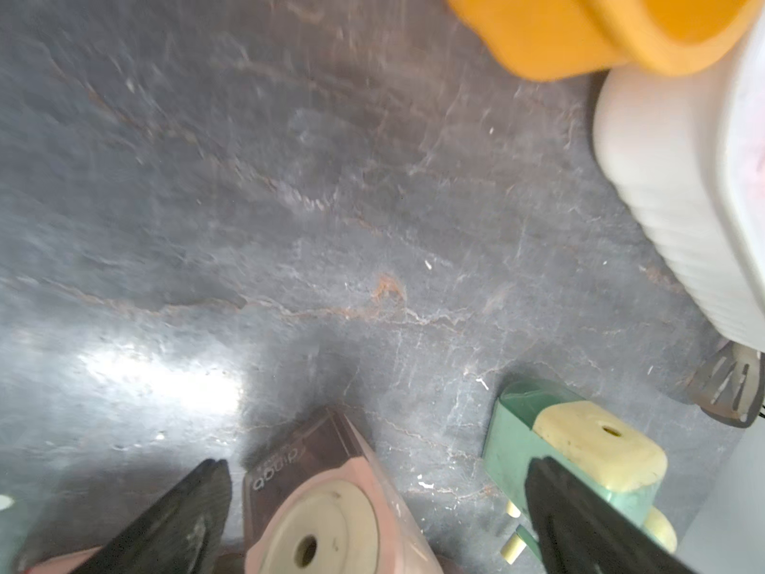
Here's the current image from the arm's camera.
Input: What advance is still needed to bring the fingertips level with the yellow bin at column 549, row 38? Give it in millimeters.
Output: Approx. 78mm.
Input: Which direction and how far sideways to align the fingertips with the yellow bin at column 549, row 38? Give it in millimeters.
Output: 62mm to the right.
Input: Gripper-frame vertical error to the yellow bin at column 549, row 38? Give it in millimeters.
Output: 111mm up.
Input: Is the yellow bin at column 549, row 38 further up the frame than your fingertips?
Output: Yes.
